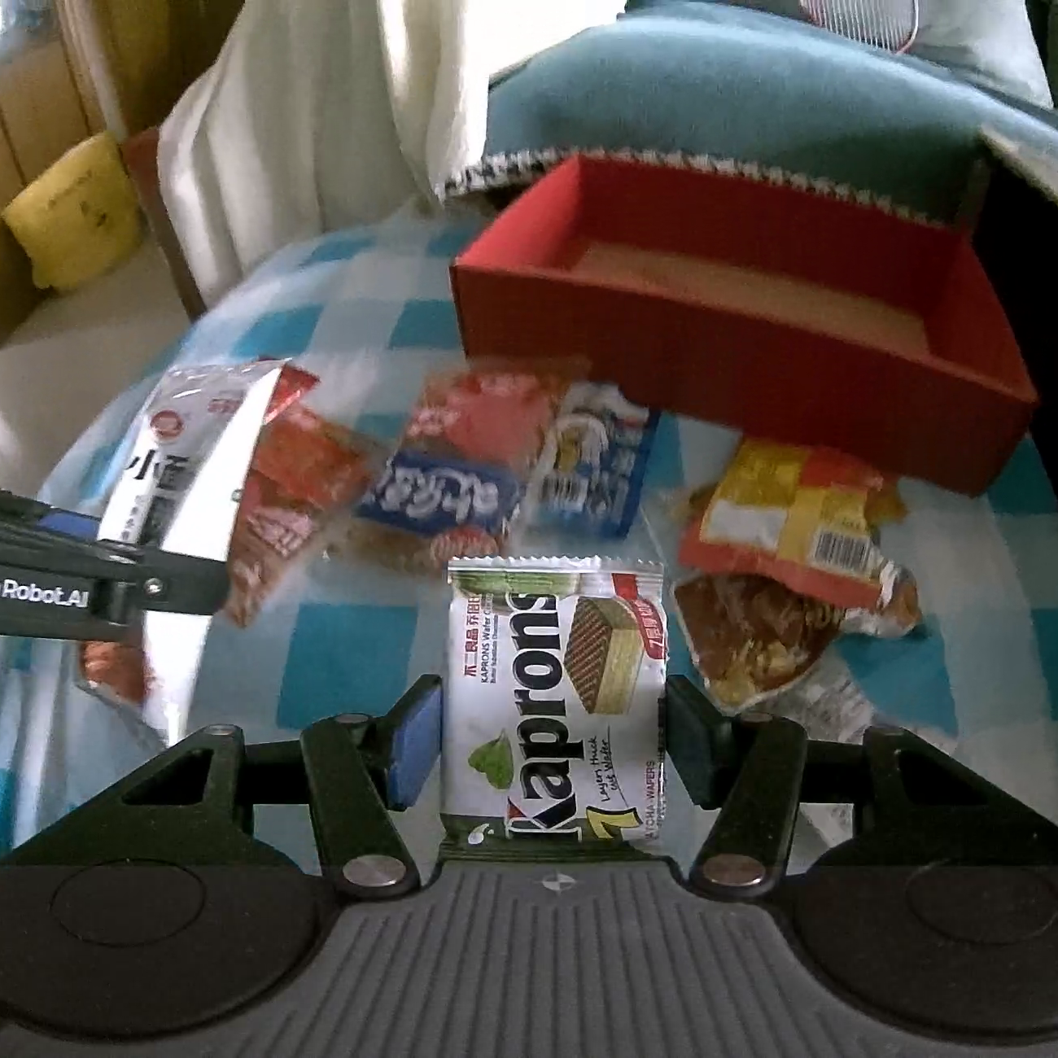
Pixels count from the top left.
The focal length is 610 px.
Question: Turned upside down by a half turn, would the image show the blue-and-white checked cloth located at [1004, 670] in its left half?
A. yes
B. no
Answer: A

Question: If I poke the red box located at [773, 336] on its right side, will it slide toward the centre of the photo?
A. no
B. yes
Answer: B

